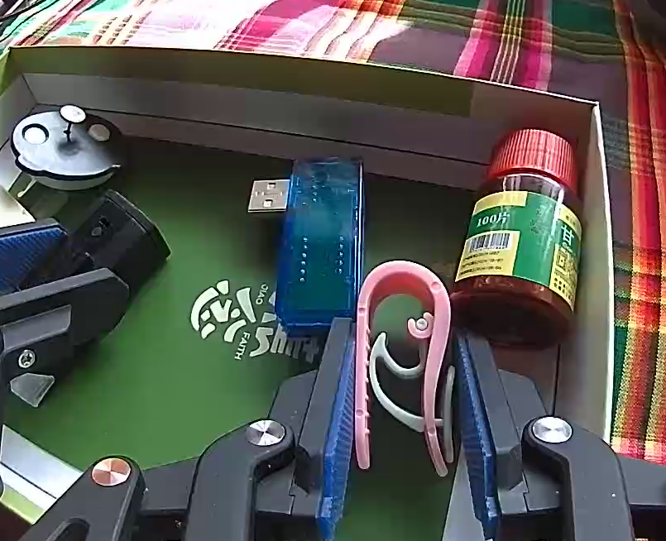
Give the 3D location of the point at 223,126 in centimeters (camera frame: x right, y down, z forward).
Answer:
(-4.1, -5.1, 17.8)

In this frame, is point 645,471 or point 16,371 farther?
point 16,371

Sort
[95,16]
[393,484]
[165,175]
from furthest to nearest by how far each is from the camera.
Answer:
[95,16]
[165,175]
[393,484]

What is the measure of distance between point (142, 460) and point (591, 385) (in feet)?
0.374

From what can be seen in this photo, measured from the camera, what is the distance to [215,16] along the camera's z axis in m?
0.236

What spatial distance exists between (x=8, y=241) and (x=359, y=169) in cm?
11.0

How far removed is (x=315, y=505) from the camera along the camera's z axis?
0.243 feet

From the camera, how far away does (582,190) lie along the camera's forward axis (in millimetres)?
127

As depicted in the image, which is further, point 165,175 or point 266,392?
point 165,175

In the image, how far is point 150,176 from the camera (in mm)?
177

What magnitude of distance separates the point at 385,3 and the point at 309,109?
0.110 meters

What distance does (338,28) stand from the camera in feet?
0.722

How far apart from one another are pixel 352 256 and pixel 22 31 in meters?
0.288

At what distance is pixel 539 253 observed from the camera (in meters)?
0.111

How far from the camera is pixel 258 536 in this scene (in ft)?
0.228

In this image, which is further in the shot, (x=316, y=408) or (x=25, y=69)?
(x=25, y=69)

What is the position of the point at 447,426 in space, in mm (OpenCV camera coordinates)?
(25, 36, 111)

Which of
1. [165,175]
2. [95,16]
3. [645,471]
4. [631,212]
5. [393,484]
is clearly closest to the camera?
[645,471]

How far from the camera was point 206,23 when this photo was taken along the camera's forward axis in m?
0.233

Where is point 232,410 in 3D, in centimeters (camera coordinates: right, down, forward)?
(-2.7, 3.8, 13.2)

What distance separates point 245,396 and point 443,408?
5.3 cm

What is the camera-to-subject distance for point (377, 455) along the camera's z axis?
0.122 m

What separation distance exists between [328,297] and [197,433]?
0.169 feet
